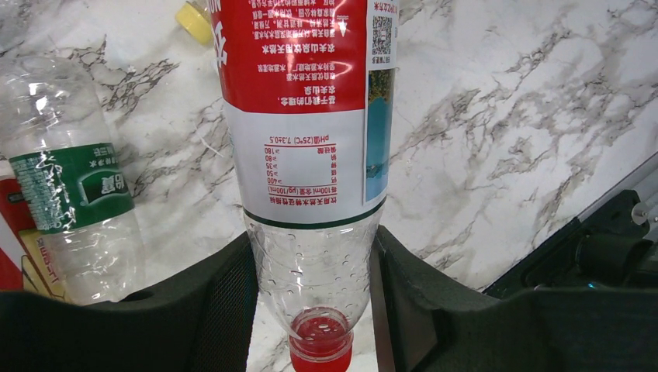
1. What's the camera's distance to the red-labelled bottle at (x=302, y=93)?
3.6 inches
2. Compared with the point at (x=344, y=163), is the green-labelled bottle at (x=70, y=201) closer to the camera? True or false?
false
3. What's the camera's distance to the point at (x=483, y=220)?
15.3 inches
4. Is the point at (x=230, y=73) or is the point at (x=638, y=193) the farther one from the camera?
the point at (x=638, y=193)
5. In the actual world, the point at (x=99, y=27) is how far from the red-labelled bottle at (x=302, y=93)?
11.0 inches
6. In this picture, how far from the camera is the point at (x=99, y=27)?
10.8 inches
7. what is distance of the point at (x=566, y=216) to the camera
16.5 inches
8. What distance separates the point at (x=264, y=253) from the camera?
4.7 inches
